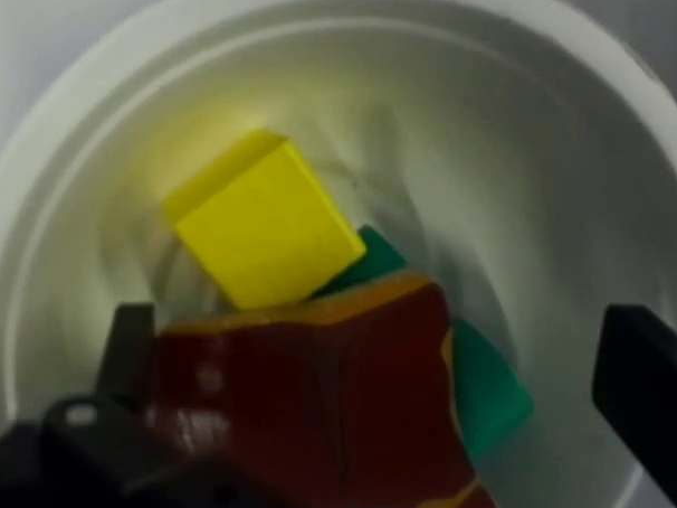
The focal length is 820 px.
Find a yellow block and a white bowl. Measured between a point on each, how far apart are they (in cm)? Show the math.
Yellow block: pixel (265, 232), depth ≈ 17.9 cm
White bowl: pixel (494, 137), depth ≈ 17.9 cm
Gap across the image ≈ 5.4 cm
Depth gap = 17.9 − 17.9 = 0.0 cm
Straight-line distance = √(gap across the image² + depth gap²) = √(5.4² + 0.0²) = 5.4 cm
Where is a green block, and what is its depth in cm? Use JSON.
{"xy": [494, 400], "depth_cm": 19.0}
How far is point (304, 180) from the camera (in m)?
0.175
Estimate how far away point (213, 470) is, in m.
0.096
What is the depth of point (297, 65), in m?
0.162
